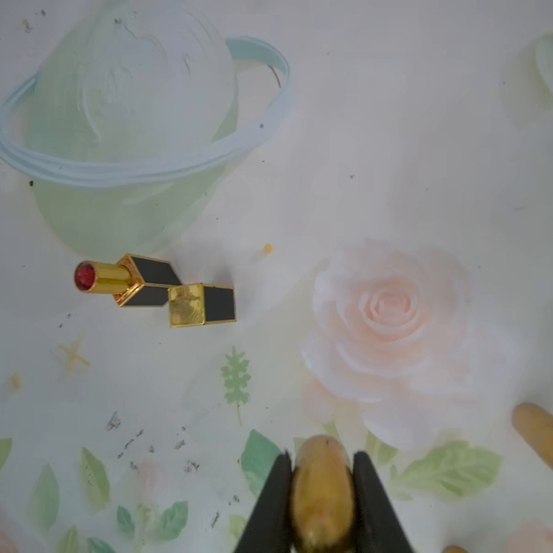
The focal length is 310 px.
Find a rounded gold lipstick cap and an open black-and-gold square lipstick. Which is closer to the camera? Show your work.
Rounded gold lipstick cap: at (320, 492), depth ≈ 7.3 cm
Open black-and-gold square lipstick: at (121, 280), depth ≈ 18.1 cm
Depths: 7.3 < 18.1
Closer: rounded gold lipstick cap
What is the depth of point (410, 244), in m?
0.188
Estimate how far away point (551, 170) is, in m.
0.171
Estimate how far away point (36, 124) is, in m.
0.260
